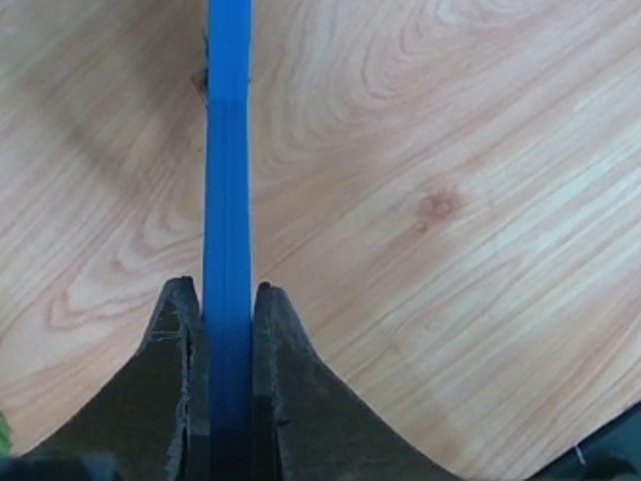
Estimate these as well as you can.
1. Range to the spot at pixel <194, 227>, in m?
0.266 m
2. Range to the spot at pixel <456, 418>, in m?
0.314 m
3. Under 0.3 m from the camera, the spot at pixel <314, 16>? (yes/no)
yes
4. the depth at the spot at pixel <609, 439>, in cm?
33.0 cm
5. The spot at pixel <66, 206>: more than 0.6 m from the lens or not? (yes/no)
no
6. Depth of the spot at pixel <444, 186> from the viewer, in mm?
279 mm
